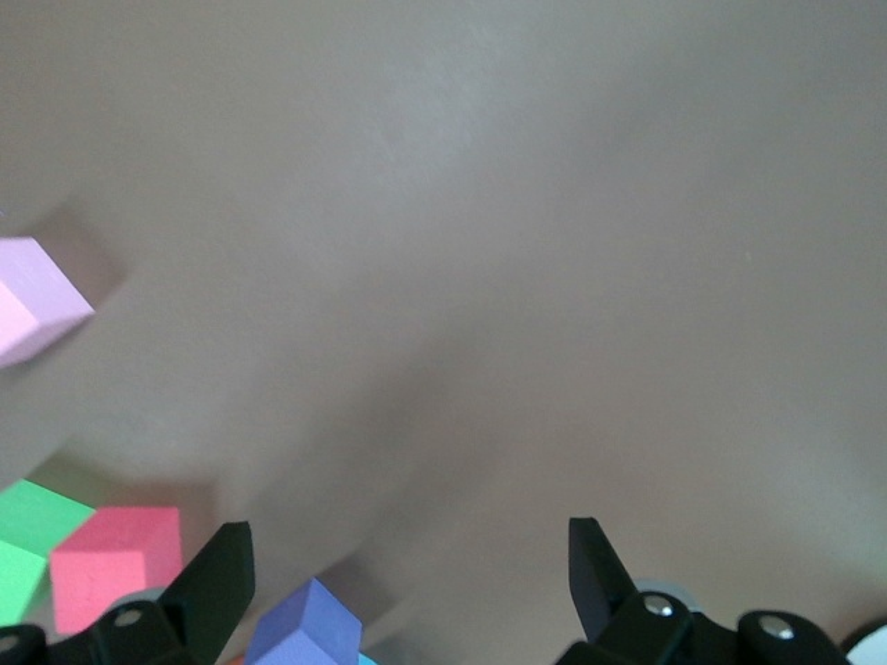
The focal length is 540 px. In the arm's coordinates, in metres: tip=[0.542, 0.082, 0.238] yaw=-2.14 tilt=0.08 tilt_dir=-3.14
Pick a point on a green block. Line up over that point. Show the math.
Green block: at (38, 518)
Going straight down, the gripper lands at: (415, 356)
Error right in the image: about -0.270 m
Error up in the image: about -0.106 m
Image right, in the arm's axes = (cos(yaw), sin(yaw)) = (cos(-2.14), sin(-2.14)) = (-0.539, -0.842)
Image up, in the arm's axes = (-sin(yaw), cos(yaw)) = (0.842, -0.539)
Move = error right * image right + error up * image up = -0.270 * (-0.539, -0.842) + (-0.106) * (0.842, -0.539) = (0.056, 0.284) m
Target = tip + move = (0.542, 0.082) + (0.056, 0.284) = (0.598, 0.366) m
Length of the move = sqrt(0.056^2 + 0.284^2) = 0.289 m
Already lined up (within 0.02 m)? 0.289 >= 0.02, so no
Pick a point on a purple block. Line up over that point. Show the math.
Purple block: at (309, 629)
Going straight down, the gripper lands at: (415, 356)
Error right in the image: about -0.079 m
Error up in the image: about -0.188 m
Image right, in the arm's axes = (cos(yaw), sin(yaw)) = (cos(-2.14), sin(-2.14)) = (-0.539, -0.842)
Image up, in the arm's axes = (-sin(yaw), cos(yaw)) = (0.842, -0.539)
Move = error right * image right + error up * image up = -0.079 * (-0.539, -0.842) + (-0.188) * (0.842, -0.539) = (-0.116, 0.168) m
Target = tip + move = (0.542, 0.082) + (-0.116, 0.168) = (0.426, 0.250) m
Length of the move = sqrt((-0.116)^2 + 0.168^2) = 0.204 m
Already lined up (within 0.02 m)? 0.204 >= 0.02, so no
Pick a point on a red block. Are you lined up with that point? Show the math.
Red block: at (125, 550)
Going straight down, the gripper lands at: (415, 356)
Error right in the image: about -0.198 m
Error up in the image: about -0.119 m
Image right, in the arm's axes = (cos(yaw), sin(yaw)) = (cos(-2.14), sin(-2.14)) = (-0.539, -0.842)
Image up, in the arm's axes = (-sin(yaw), cos(yaw)) = (0.842, -0.539)
Move = error right * image right + error up * image up = -0.198 * (-0.539, -0.842) + (-0.119) * (0.842, -0.539) = (0.007, 0.231) m
Target = tip + move = (0.542, 0.082) + (0.007, 0.231) = (0.549, 0.313) m
Length of the move = sqrt(0.007^2 + 0.231^2) = 0.231 m
Lined up (within 0.02 m)? 0.231 >= 0.02, so no
